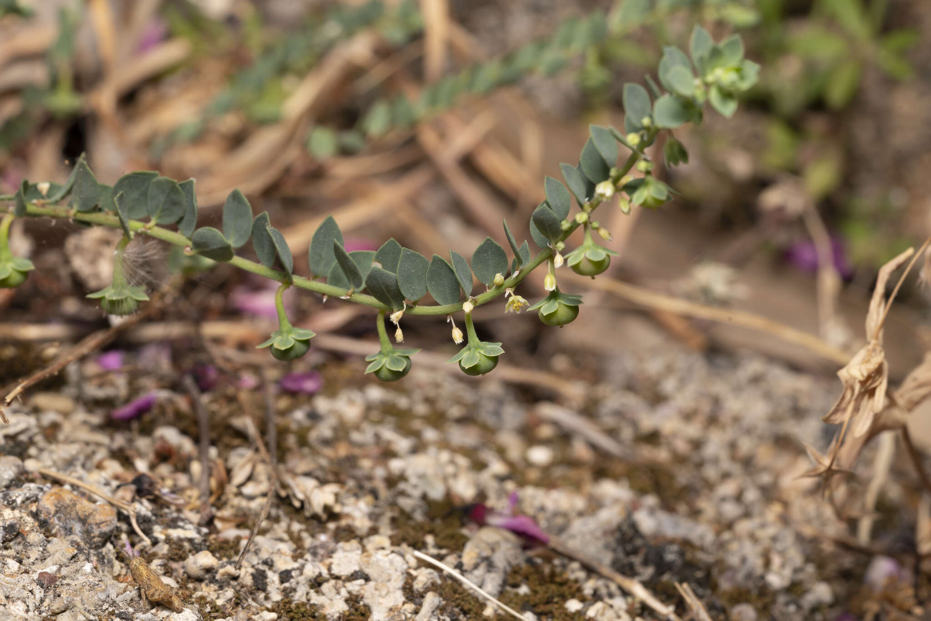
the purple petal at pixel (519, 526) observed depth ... 9.3 cm.
